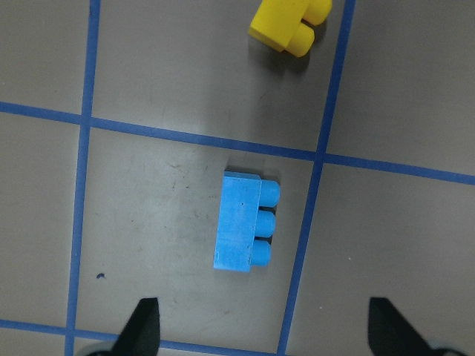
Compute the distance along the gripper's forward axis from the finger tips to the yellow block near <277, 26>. 16.3 cm more.
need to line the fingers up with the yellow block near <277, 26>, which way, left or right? Right, no doubt.
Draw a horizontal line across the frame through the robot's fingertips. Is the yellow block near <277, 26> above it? Yes.
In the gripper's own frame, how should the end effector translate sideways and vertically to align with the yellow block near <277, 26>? You'd move 2.0 cm to the right and 17.5 cm up.
